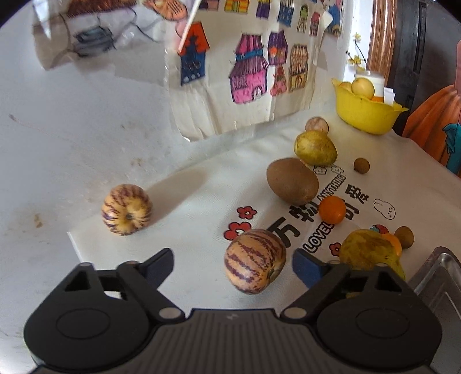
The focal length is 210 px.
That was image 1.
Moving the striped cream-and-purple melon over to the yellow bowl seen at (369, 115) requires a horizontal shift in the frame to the right.
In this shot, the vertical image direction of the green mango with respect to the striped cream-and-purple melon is up.
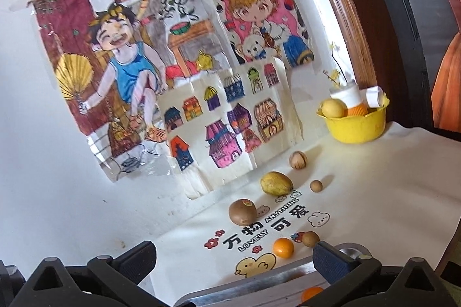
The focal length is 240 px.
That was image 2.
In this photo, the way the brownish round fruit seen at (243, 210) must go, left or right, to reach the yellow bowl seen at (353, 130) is right.
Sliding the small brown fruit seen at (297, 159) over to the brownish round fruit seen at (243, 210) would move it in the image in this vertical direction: down.
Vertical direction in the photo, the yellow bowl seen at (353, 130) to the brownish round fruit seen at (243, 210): down.
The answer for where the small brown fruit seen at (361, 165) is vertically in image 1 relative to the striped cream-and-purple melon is up.
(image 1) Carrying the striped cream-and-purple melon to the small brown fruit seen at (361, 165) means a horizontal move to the right in the frame.
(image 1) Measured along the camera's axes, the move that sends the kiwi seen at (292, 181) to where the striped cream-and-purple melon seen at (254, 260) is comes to 2.0 inches to the left, 2.5 inches down and 3.1 inches back.
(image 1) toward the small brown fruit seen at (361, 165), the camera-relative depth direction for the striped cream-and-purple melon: farther
